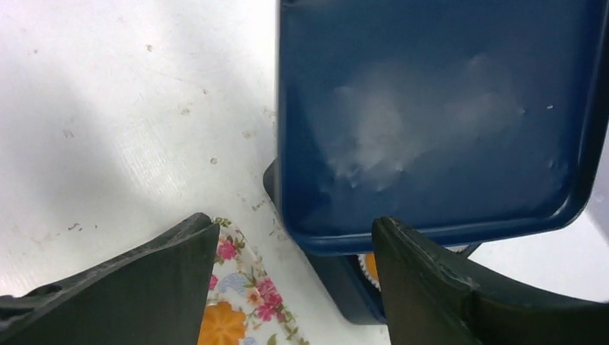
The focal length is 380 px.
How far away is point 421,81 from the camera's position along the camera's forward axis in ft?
0.640

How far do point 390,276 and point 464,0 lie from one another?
0.479 ft

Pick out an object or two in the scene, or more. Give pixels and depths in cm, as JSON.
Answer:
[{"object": "lid", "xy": [439, 98], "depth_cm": 19.9}]

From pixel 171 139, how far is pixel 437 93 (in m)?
0.254

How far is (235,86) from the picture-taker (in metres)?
0.405

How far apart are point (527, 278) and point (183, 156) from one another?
0.436 metres

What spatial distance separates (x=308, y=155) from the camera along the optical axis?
0.194m

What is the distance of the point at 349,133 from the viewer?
0.641 ft

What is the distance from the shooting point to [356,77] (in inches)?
7.43

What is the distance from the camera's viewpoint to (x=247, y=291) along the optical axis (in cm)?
33.3

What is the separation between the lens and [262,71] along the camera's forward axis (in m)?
0.426

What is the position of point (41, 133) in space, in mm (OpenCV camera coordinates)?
(-225, -33, 316)

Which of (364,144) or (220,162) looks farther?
(220,162)

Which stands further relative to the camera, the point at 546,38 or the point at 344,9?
the point at 546,38

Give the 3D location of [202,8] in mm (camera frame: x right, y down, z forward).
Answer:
(-116, -187, 425)

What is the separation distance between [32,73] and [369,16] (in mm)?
313

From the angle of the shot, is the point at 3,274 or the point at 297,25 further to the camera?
the point at 3,274

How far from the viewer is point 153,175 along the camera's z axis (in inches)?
13.35
